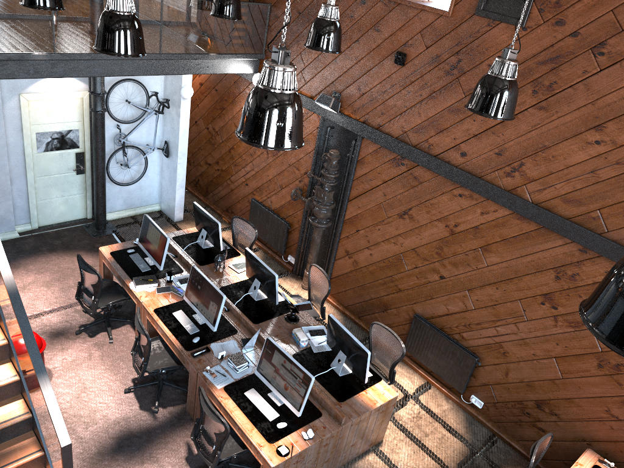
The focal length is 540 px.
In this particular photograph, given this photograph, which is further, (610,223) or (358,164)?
(358,164)

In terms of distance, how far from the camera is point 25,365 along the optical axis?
15.0 feet

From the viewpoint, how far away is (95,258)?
27.8ft

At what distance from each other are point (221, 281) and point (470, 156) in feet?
11.7

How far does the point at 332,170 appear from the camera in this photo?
774 centimetres

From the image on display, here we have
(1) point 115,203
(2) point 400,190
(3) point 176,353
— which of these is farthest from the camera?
(1) point 115,203

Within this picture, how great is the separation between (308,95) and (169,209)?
11.8 ft

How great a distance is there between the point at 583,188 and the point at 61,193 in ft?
25.3

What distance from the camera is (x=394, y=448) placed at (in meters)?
6.26

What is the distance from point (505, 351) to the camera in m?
6.40

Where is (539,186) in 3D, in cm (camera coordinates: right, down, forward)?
(239, -50, 567)

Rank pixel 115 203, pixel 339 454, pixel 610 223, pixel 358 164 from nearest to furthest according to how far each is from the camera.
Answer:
pixel 610 223, pixel 339 454, pixel 358 164, pixel 115 203

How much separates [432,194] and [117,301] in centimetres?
419

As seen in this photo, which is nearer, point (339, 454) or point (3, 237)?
point (339, 454)

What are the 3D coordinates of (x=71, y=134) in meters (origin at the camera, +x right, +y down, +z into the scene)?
(-3.82, -1.58, 8.58)

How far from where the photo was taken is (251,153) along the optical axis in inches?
365

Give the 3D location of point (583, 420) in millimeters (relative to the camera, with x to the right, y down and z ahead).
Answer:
(2948, 2022, 5868)

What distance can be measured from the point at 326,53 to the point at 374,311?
3.71 meters

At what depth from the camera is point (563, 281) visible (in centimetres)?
570

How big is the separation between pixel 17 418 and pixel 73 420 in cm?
119

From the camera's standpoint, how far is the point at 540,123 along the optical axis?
5522mm

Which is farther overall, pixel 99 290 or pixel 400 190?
pixel 400 190

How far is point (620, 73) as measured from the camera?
193 inches
